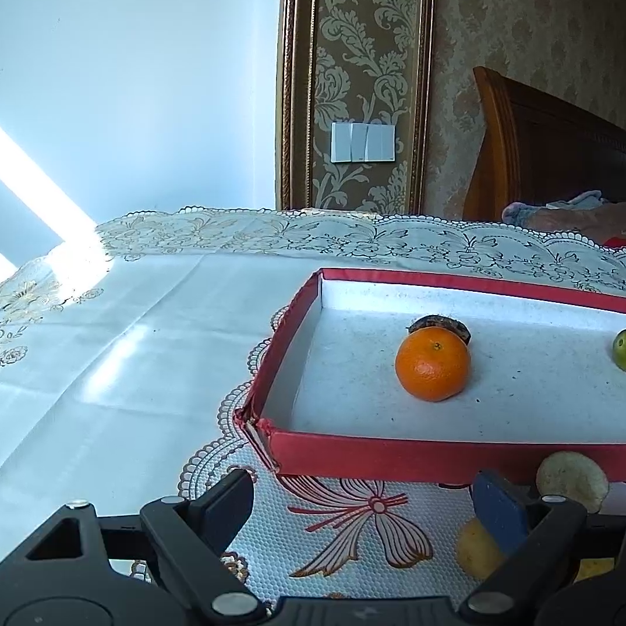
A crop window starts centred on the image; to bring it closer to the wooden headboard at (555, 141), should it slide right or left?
Right
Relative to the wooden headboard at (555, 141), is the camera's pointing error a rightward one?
No
